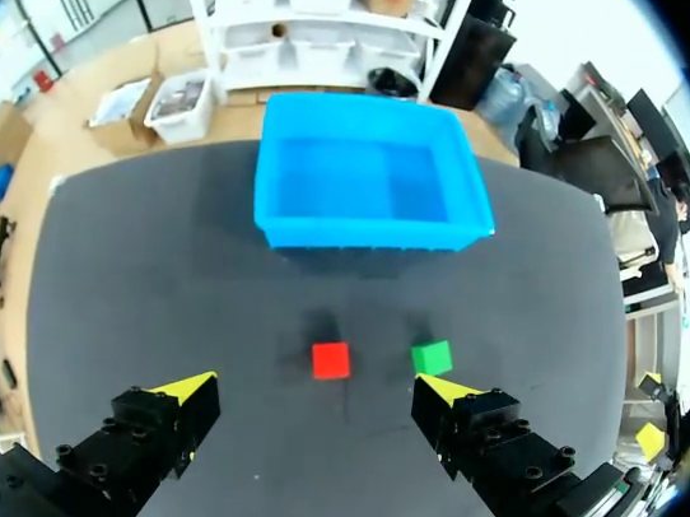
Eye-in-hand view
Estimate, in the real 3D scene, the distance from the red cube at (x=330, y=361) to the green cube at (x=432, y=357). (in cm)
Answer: Estimated: 9.9 centimeters.
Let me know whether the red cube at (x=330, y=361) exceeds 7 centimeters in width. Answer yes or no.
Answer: No.
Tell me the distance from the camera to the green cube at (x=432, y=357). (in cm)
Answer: Maybe 23.3 centimeters.
